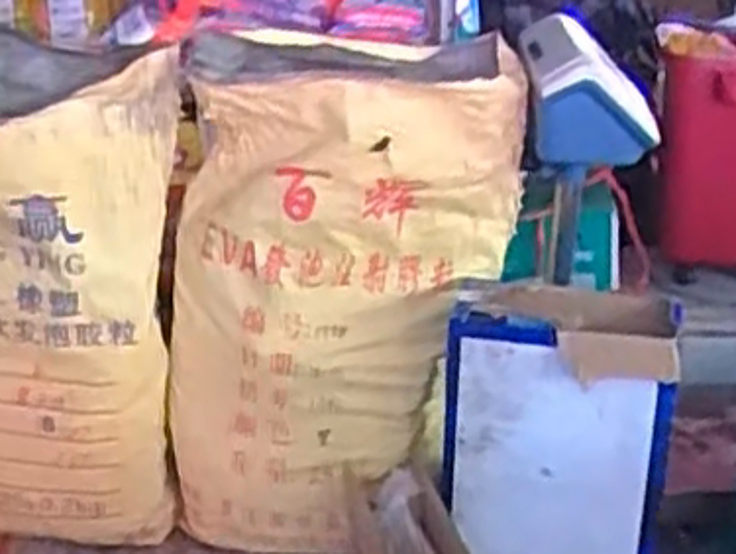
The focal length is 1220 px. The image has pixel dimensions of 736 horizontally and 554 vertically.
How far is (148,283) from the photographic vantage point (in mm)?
1503

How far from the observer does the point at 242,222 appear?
1529mm

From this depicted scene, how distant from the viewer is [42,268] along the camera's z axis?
150.2 centimetres

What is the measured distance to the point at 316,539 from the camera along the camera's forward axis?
1.65 m

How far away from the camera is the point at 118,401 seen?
1583 mm

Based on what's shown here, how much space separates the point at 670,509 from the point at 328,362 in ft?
1.62

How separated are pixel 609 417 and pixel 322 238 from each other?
0.41 metres

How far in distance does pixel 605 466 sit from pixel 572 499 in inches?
2.55

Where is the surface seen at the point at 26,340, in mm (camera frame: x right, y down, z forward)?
(-438, 82, 1547)

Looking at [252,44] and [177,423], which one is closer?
[252,44]

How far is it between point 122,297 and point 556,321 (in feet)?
1.76

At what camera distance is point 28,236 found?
1483mm

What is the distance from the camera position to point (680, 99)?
188.3 cm

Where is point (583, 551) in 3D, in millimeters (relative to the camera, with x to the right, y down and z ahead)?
(269, 342, 1528)

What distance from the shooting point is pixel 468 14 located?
1680 millimetres

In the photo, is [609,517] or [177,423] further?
[177,423]

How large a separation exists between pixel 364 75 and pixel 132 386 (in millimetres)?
500

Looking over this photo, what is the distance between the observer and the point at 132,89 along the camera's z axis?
57.47 inches

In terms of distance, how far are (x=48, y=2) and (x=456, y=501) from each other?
0.95m

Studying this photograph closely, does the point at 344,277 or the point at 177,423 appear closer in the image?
the point at 344,277

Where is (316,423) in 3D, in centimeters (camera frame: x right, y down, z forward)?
(-6.7, 19.2, 159.4)
